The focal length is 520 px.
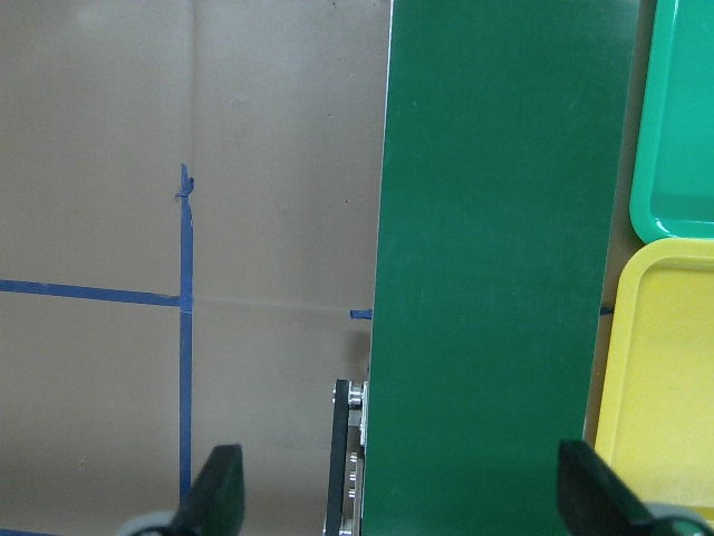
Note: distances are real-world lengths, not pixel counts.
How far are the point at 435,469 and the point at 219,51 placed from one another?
35.1 cm

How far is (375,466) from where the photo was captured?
365mm

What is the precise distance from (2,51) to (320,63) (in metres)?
0.258

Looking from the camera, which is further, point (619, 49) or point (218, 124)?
point (218, 124)

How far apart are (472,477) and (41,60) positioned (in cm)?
45.9

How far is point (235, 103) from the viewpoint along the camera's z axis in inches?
15.89

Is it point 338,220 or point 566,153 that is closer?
point 566,153

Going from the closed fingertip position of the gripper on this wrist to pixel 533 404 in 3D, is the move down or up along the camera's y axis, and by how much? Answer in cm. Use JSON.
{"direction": "down", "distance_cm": 3.6}

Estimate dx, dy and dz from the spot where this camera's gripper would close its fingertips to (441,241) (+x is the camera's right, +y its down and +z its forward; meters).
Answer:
(0.040, -0.075, 0.179)

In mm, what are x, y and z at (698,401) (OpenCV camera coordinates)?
(271, 111, 414)

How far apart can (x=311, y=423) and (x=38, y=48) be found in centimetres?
37.7

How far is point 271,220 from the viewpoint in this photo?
0.417 meters

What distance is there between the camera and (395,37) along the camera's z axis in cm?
31.9

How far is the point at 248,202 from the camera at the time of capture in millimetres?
416

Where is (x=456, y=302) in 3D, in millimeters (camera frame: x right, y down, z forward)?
(62, 25, 345)

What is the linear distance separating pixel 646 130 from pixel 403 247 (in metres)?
0.192

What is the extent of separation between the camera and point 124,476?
0.461 meters

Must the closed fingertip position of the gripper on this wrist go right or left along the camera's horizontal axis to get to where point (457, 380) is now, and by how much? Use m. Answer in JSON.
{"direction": "right", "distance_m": 0.054}

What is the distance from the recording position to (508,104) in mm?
322

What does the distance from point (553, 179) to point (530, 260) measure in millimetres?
54

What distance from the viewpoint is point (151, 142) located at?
413 mm

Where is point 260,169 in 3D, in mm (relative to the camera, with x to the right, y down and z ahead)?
(-82, -76, 411)

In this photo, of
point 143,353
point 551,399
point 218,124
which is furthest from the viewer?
point 143,353

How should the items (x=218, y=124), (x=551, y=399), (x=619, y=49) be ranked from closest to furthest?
1. (x=619, y=49)
2. (x=551, y=399)
3. (x=218, y=124)

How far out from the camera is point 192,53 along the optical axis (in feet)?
1.312

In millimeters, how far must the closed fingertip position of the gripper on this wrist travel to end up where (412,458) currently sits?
219

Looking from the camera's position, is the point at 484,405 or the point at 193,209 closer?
the point at 484,405
